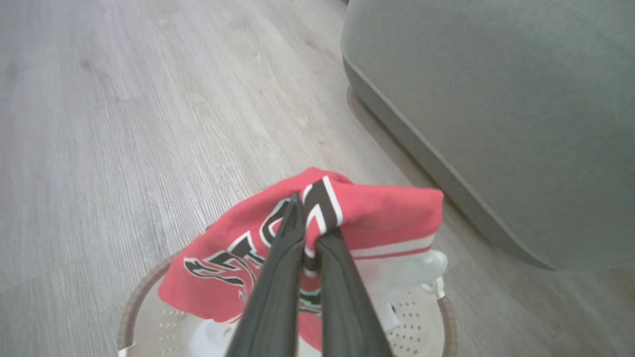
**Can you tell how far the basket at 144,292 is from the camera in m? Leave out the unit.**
0.224

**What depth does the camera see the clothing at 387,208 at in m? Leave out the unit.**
0.097

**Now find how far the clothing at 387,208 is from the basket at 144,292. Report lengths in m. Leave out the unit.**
0.252

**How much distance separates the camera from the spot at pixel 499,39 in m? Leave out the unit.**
0.262

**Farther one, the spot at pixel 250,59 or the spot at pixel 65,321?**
spot at pixel 250,59

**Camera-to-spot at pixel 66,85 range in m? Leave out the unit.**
0.519

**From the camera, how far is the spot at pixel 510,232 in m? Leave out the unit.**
0.336

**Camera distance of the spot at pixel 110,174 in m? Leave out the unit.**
0.434

